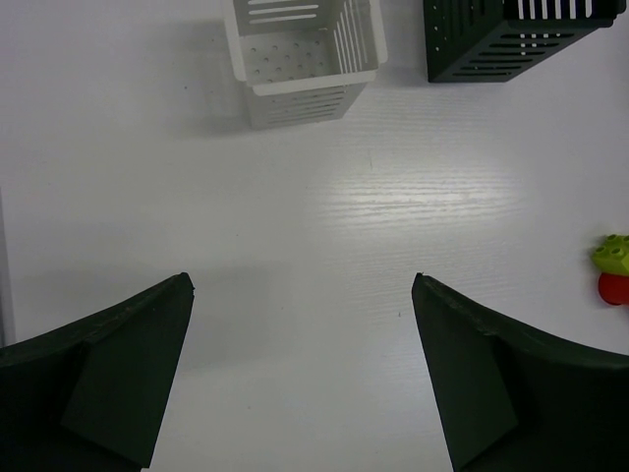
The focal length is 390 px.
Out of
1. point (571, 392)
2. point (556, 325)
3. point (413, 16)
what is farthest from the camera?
point (556, 325)

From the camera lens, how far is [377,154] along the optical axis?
12.66 inches

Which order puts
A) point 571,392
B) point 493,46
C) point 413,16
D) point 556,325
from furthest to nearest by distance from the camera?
point 556,325, point 413,16, point 493,46, point 571,392

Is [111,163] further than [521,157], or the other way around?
[521,157]

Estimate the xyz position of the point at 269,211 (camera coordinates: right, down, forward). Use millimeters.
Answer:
(-39, -20, 311)

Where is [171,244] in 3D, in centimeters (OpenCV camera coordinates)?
(-11.5, 0.6, 30.1)

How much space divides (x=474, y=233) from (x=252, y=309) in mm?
201

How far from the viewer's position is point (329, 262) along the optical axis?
1.047 feet

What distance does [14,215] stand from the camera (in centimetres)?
28.5

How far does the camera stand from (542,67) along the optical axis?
1.114 ft

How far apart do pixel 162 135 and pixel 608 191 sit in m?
0.396

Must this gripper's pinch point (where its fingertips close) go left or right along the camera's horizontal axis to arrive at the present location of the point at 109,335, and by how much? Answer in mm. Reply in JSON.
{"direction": "left", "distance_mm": 43}

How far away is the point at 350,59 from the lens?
0.857ft

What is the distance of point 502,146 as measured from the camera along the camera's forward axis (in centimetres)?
33.7

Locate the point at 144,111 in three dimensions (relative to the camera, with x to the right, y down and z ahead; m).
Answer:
(-0.134, -0.096, 0.295)

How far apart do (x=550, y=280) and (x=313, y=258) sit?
220 millimetres

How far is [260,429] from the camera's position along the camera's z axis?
317 mm

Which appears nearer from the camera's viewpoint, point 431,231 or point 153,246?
point 153,246

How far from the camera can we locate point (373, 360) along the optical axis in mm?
328

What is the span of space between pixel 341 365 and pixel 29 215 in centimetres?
27.0

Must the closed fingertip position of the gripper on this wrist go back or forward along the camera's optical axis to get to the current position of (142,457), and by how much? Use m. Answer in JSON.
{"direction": "back", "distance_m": 0.041}

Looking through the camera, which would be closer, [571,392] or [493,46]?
[571,392]

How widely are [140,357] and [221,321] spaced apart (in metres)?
0.207

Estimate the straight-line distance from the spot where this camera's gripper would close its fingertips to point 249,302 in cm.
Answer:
17.3

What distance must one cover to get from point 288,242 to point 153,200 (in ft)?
0.361

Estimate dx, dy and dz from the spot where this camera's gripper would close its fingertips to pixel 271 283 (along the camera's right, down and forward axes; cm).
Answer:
(-3.1, 2.0, 16.4)

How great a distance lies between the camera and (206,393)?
0.310 m
